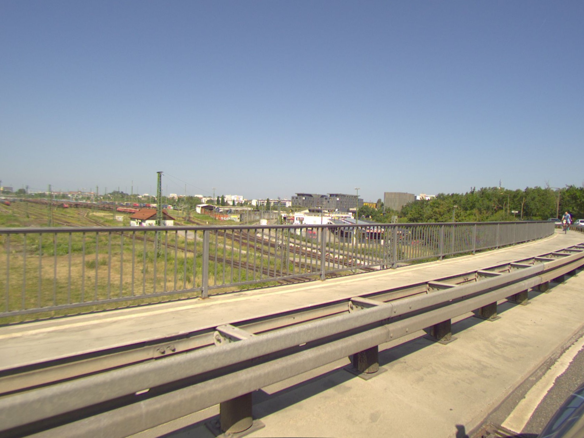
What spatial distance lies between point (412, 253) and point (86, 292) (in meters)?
38.0

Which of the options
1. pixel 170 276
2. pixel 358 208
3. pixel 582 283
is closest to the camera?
pixel 582 283

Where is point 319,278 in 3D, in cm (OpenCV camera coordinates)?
(393, 796, 5075)

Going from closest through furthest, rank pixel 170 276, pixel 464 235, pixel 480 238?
pixel 464 235, pixel 480 238, pixel 170 276

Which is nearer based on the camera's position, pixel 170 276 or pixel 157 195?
pixel 170 276

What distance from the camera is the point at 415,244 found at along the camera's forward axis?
28.7 feet

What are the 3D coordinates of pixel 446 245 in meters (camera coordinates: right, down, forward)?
(4.23, 0.68, 9.95)

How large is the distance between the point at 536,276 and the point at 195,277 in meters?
43.7

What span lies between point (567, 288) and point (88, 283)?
45.6m

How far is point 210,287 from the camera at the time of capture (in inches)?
1634

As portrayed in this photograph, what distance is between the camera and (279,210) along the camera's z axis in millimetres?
77644

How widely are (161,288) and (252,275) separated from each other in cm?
1072

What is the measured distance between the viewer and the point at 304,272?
54.1 m

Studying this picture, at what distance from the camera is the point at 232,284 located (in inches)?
1680

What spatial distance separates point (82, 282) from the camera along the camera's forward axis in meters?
42.2

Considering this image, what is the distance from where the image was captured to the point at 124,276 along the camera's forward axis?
46191 mm

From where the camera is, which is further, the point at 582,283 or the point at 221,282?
the point at 221,282

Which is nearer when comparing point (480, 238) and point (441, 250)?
point (441, 250)

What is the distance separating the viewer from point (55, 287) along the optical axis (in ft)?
130

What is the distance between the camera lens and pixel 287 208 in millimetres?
56203

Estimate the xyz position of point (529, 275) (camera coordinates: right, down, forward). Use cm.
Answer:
(334, 76, 511)

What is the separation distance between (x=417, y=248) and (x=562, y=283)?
2.88m

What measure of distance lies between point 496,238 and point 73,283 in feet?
144
